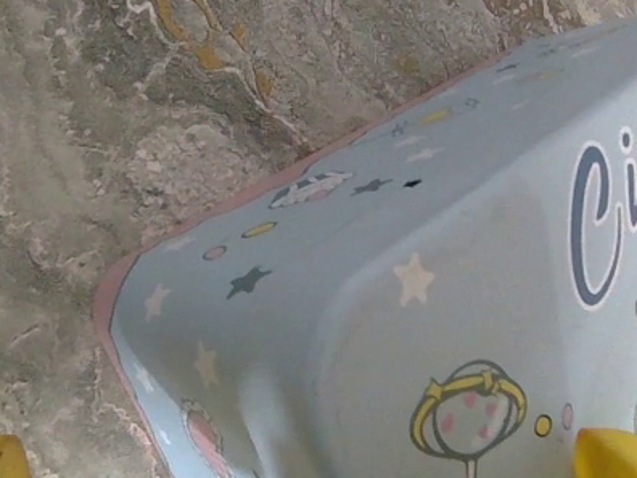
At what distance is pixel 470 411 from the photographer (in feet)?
0.27

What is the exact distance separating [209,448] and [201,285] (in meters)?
0.03

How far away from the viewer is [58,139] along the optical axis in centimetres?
11.8

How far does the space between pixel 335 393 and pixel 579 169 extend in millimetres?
52

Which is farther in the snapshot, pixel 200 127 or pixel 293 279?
pixel 200 127

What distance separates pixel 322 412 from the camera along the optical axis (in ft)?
0.22

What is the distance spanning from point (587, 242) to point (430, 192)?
2.6cm

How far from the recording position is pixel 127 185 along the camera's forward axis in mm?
127

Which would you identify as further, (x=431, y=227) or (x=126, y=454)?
(x=126, y=454)

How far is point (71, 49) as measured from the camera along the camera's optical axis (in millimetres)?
119

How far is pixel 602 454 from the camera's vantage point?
8.5cm

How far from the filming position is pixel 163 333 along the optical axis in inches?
3.81

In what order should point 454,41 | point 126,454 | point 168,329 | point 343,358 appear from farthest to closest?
point 454,41, point 126,454, point 168,329, point 343,358

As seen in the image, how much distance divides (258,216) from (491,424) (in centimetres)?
5.6

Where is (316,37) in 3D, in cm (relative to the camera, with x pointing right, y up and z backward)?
(-0.1, 5.0, -15.6)

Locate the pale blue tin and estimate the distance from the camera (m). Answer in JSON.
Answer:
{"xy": [484, 261], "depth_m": 0.082}

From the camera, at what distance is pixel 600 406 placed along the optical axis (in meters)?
0.10

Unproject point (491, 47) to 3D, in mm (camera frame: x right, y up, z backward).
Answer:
(53, 59, -199)
